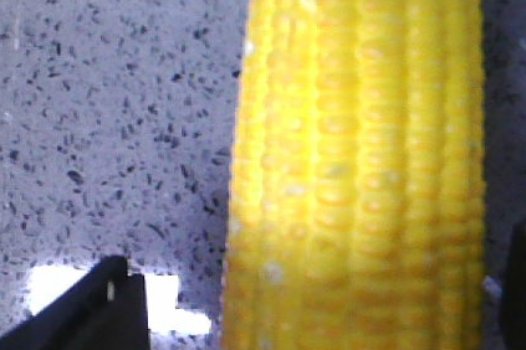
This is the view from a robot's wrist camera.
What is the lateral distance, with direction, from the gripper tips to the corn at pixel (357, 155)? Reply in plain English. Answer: The sideways correction needed to align the end effector with the corn at pixel (357, 155) is 5 millimeters right.
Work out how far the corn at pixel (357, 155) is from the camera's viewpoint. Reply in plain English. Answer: The corn at pixel (357, 155) appears at a camera distance of 99 millimeters.
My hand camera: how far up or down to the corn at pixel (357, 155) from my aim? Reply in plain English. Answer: In the end effector frame, the vertical misalignment between the approach axis and the corn at pixel (357, 155) is 32 millimeters up.
